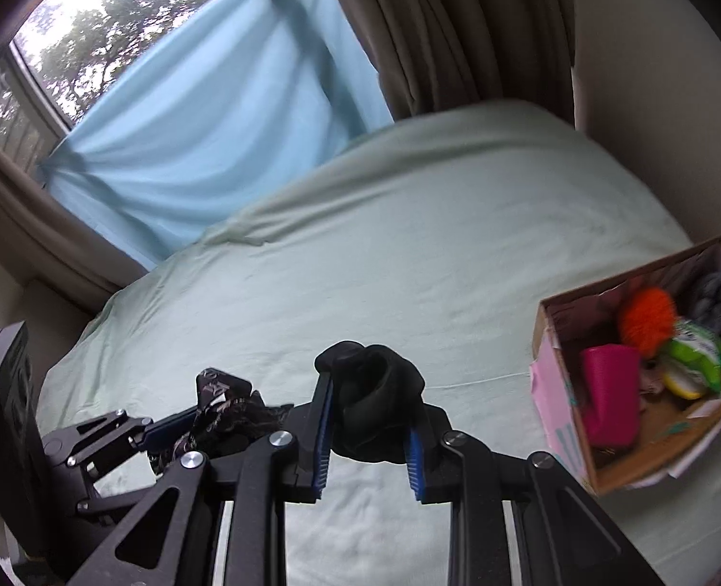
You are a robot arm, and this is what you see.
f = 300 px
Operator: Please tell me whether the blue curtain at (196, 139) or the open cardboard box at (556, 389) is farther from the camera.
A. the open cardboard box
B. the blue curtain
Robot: B
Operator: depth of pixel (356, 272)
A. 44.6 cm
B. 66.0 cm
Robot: A
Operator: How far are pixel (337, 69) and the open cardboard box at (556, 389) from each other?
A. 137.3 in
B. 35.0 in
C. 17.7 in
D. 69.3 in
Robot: B
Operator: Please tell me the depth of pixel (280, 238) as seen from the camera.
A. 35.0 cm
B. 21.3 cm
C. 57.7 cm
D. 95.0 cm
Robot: C
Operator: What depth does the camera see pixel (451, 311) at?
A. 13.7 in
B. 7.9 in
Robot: A
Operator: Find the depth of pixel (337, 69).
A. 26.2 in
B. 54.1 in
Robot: A
